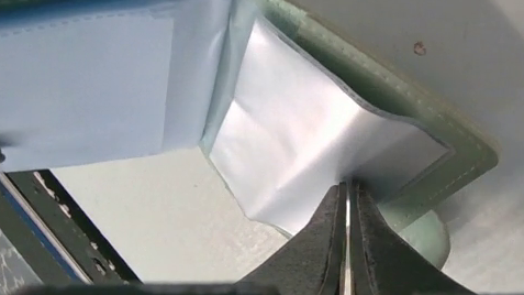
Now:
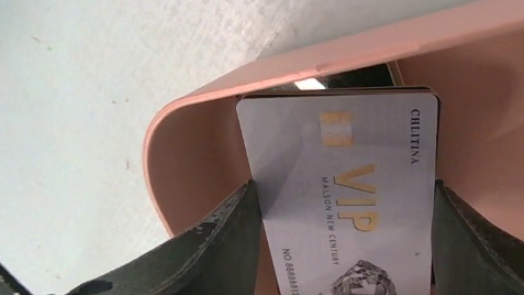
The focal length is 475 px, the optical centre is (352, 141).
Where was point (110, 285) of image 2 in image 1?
on the gripper
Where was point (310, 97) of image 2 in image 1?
out of view
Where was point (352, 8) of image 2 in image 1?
out of view
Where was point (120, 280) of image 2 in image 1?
on the gripper
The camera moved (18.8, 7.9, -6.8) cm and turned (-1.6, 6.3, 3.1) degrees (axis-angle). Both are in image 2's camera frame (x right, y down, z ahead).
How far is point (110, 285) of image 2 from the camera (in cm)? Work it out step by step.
In image 1: it moves with the camera, so can't triangulate
Estimated depth ≈ 7.5 cm
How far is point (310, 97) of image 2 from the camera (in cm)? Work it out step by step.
In image 1: out of view, so can't triangulate
Estimated depth ≈ 12.9 cm
